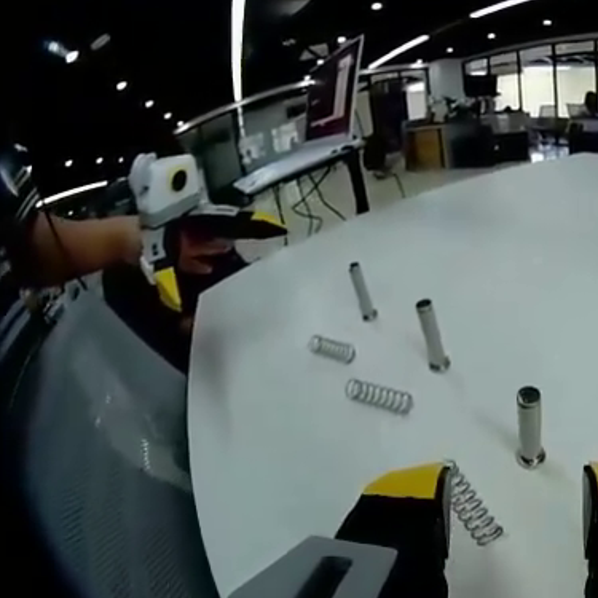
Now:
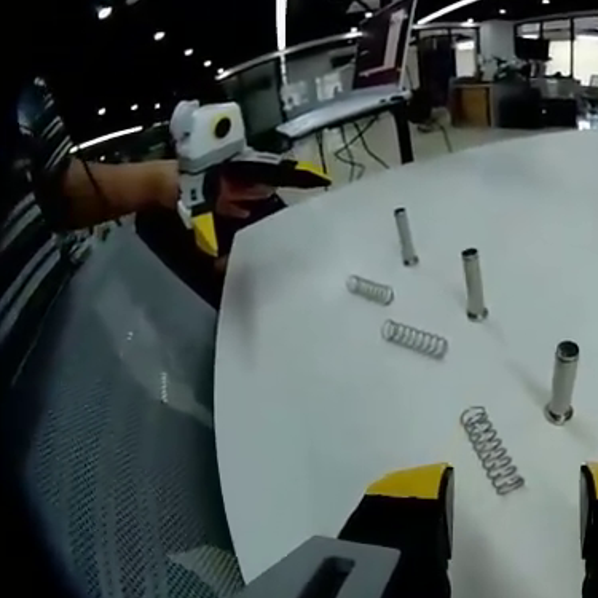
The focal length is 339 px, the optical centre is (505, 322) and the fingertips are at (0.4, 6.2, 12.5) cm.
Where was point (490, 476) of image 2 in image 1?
[468, 528]
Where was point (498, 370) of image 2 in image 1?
[464, 420]
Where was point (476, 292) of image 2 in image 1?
[434, 344]
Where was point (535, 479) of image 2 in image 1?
[514, 524]
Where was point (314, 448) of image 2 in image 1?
[292, 512]
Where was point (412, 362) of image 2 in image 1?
[378, 420]
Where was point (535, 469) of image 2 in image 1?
[513, 515]
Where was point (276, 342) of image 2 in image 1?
[246, 405]
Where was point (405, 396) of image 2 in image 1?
[375, 455]
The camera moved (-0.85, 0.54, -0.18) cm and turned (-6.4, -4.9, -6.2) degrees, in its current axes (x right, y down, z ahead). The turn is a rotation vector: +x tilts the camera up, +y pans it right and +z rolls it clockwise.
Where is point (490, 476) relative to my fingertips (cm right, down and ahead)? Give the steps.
Same point in image 1: (468, 528)
Lens distortion: too large to triangulate
Estimated depth ≈ 16.7 cm
Right of the camera ≈ -0.8 cm
Down from the camera ≈ 8.2 cm
From the fingertips = (right, down, depth) − fingertips = (-0.8, 8.2, 16.7) − (0.4, 6.2, 12.5) = (-1.2, 2.0, 4.2) cm
Is that point where the fingertips would close? no
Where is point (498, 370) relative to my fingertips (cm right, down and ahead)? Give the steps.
Same point in image 1: (464, 420)
Lens distortion: too large to triangulate
Estimated depth ≈ 22.3 cm
Right of the camera = (x − centre x) × depth / focal length = (498 − 505) × 22.3 / 339 = -0.5 cm
Down from the camera = (y − centre y) × depth / focal length = (370 − 322) × 22.3 / 339 = 3.2 cm
From the fingertips = (right, down, depth) − fingertips = (-0.5, 3.2, 22.3) − (0.4, 6.2, 12.5) = (-0.9, -3.0, 9.8) cm
Is that point where the fingertips would close? no
